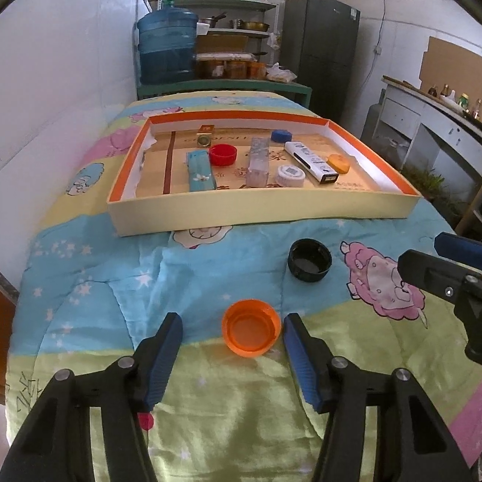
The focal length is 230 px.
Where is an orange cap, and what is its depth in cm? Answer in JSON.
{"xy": [250, 327], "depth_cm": 12.0}
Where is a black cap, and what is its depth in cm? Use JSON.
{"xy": [310, 260], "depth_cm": 15.3}
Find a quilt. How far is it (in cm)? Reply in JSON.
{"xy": [96, 282], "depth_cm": 13.4}
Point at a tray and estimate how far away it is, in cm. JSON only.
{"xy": [259, 219], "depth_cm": 17.1}
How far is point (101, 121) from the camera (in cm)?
34.8
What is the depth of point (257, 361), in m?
0.112
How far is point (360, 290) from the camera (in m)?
0.141
